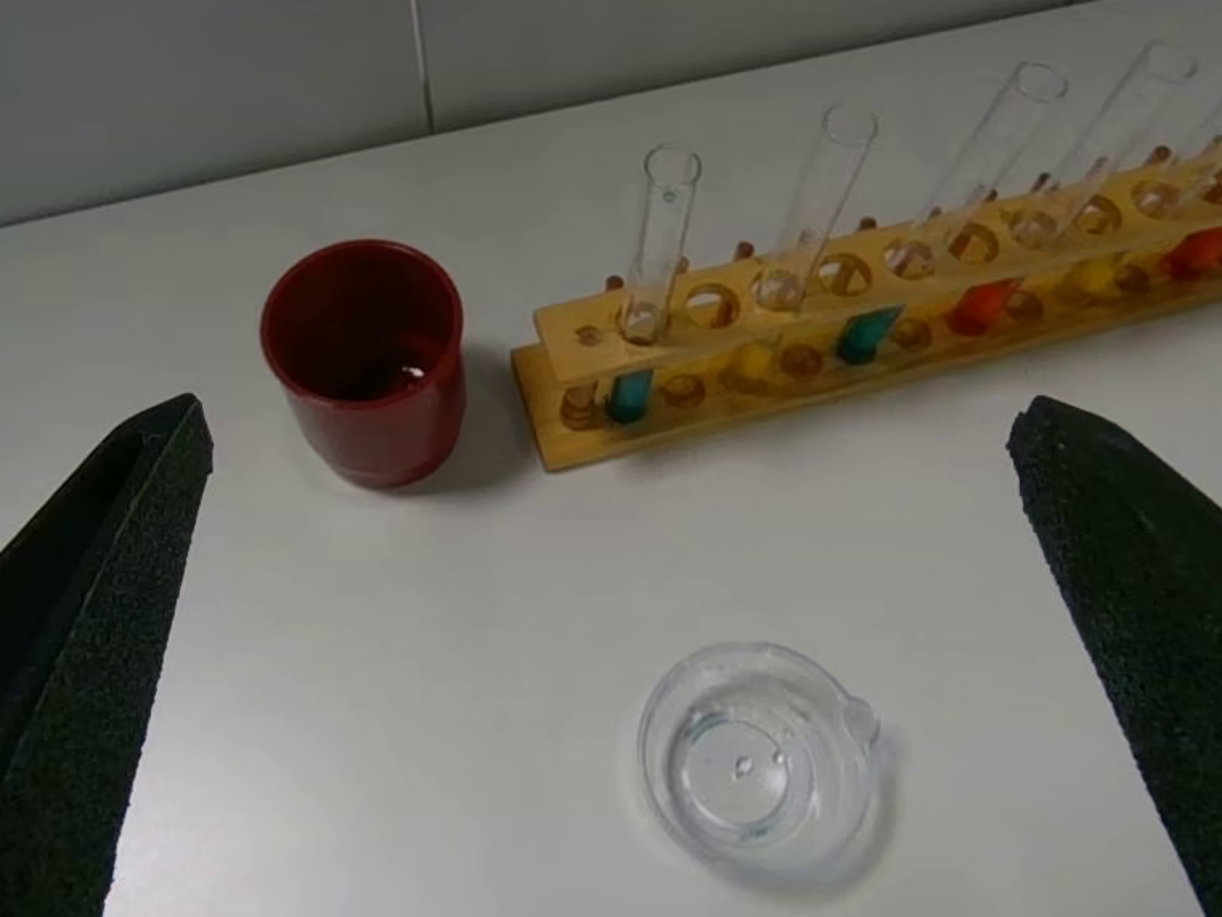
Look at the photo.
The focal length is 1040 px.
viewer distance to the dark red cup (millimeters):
496
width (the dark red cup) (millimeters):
82
